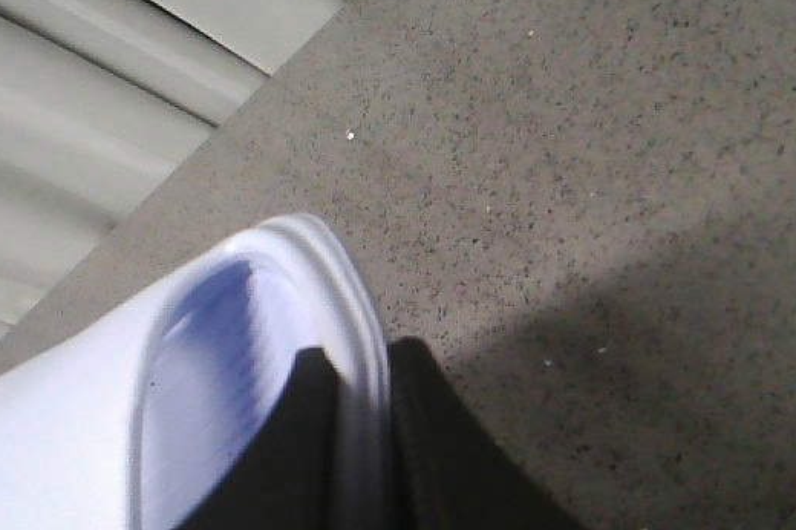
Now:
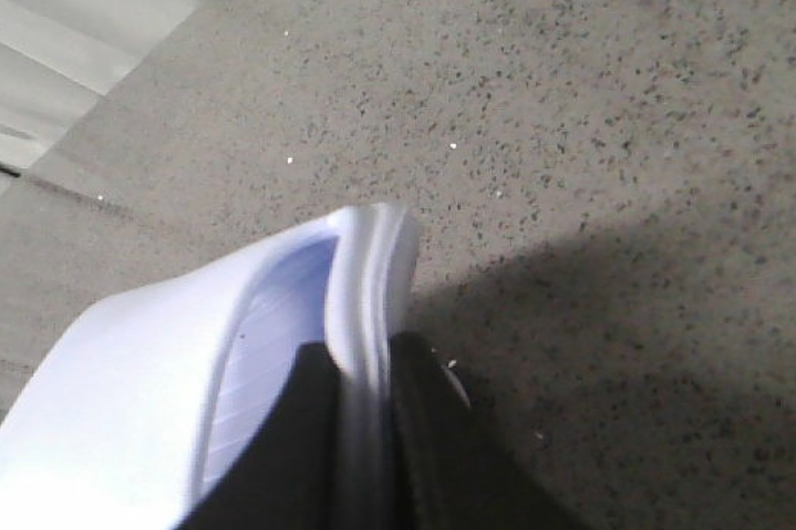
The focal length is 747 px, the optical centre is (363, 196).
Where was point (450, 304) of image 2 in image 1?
hidden
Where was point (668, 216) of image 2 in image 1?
hidden
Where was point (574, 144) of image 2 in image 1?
hidden
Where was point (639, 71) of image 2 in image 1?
[387, 306]
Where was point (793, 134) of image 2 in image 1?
[459, 348]
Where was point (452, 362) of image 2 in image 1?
hidden
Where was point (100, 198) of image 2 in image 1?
hidden
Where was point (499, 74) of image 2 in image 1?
hidden
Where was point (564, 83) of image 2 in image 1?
hidden
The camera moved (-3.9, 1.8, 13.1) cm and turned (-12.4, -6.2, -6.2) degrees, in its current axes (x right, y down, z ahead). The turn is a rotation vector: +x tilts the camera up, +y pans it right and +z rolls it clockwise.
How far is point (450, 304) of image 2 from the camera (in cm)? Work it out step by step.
Same point in image 1: hidden, so can't triangulate
Depth by eye ≈ 27.0 cm
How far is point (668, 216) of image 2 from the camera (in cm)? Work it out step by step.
Same point in image 1: hidden, so can't triangulate
Depth by eye ≈ 21.7 cm
